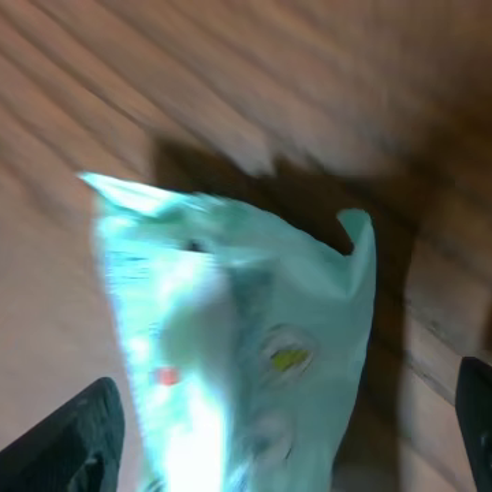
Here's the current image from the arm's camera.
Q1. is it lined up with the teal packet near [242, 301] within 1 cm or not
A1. no

